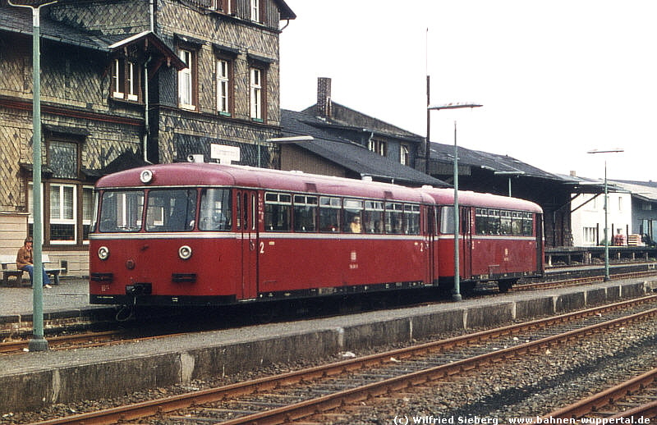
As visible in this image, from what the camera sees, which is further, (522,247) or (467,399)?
(522,247)

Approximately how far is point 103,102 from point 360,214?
10300 millimetres

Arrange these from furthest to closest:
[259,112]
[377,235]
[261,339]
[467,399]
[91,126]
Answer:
[259,112] → [91,126] → [377,235] → [261,339] → [467,399]

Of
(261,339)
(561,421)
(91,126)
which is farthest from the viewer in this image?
(91,126)

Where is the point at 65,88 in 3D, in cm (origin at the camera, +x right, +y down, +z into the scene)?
(-710, -336, 2631)

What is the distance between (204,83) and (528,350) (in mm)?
17475

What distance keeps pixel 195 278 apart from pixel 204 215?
1068mm

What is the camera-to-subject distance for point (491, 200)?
27.4 m

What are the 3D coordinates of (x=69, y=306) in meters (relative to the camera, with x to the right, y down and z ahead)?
(-4.91, 1.78, 18.48)

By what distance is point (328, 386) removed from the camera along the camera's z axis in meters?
11.9

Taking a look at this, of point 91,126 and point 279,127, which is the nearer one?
point 91,126

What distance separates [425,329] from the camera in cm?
1767

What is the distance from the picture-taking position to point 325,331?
14695 mm

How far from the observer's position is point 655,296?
28.8 m

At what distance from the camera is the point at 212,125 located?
3081 cm

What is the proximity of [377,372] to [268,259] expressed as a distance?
4.59 meters

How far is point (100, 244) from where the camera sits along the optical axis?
55.8 feet

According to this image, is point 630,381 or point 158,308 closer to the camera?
point 630,381

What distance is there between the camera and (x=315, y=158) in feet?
126

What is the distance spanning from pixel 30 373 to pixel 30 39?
1708cm

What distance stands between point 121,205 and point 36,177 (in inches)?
156

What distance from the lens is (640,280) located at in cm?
3338

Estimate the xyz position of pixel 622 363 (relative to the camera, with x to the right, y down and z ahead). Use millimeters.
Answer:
(4431, 2268, 14672)
